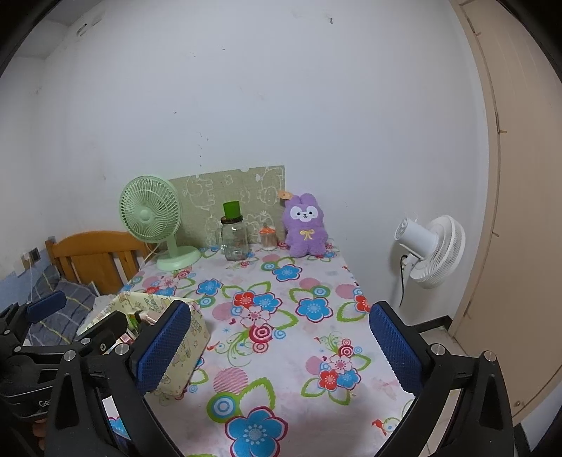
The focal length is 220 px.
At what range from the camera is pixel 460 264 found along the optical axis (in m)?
0.89

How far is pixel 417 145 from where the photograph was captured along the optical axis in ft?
2.23

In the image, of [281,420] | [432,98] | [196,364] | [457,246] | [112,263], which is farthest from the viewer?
[112,263]

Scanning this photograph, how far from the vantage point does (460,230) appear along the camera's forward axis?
546 millimetres

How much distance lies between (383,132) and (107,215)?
121.7 cm

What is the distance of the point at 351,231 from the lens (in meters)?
0.81

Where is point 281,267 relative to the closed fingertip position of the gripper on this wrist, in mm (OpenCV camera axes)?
(5, 41, 503)

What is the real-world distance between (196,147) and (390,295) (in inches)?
41.99

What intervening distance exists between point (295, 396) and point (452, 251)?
2.065 feet

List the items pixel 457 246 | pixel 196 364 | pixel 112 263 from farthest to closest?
1. pixel 112 263
2. pixel 457 246
3. pixel 196 364

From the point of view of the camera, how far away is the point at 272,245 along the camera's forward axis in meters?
0.75

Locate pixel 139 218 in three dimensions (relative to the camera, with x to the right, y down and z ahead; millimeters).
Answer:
(-407, -64, 533)

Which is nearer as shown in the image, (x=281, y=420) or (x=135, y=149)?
(x=281, y=420)

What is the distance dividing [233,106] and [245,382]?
0.78m

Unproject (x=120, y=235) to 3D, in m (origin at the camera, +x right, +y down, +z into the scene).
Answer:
(-0.693, -0.023, 0.759)

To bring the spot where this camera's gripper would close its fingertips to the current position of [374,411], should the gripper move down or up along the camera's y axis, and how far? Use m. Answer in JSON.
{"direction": "down", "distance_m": 0.203}

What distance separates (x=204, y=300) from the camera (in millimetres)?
498

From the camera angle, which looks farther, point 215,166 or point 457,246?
point 215,166

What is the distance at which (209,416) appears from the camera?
8.84 inches

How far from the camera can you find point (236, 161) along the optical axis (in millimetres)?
713

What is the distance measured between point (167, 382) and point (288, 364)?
19.5 cm

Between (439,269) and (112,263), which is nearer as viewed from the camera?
(439,269)

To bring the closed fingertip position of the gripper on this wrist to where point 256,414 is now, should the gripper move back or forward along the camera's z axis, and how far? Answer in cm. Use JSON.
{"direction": "forward", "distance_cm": 10.3}

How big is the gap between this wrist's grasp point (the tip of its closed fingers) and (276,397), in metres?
0.23

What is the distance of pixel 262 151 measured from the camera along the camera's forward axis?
2.301ft

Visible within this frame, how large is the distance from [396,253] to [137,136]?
46.84 inches

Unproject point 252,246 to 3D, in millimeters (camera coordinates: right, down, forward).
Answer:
(-100, 19, 794)
